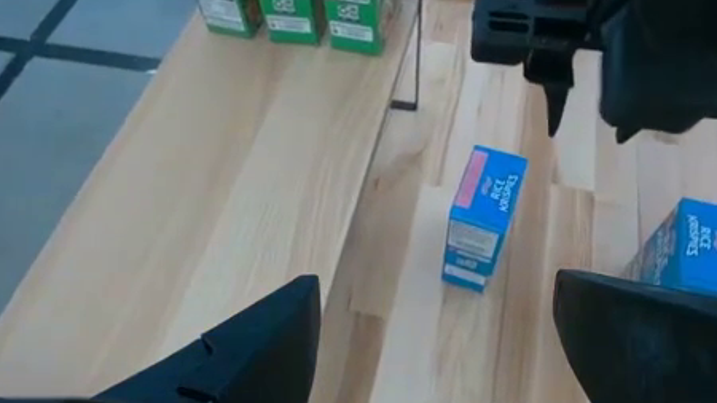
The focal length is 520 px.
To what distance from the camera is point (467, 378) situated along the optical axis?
0.429m

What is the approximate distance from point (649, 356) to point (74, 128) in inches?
76.39

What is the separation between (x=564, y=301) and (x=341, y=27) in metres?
0.360

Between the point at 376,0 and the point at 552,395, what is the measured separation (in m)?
0.345

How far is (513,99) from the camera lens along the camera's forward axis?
59.2cm

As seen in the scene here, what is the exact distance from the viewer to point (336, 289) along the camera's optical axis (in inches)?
18.93

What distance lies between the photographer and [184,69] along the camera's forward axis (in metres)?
0.435

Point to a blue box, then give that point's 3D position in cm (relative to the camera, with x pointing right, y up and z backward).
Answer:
(486, 219), at (9.4, -1.3, -37.3)

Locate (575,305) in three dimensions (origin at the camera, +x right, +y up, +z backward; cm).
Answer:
(3.9, -1.9, -9.1)

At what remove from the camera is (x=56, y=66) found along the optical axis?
6.218 feet

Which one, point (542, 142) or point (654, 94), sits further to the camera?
point (542, 142)

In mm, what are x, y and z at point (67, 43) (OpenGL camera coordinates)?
(-1073, 583, -1961)

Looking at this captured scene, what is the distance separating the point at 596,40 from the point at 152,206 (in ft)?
0.988

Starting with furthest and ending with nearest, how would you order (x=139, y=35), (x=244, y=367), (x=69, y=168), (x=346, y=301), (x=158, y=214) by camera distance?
(x=139, y=35), (x=69, y=168), (x=346, y=301), (x=158, y=214), (x=244, y=367)

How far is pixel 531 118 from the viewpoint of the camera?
574mm

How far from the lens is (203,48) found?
447 millimetres

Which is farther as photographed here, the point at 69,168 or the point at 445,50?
the point at 69,168

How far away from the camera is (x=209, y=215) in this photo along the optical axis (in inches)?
14.07
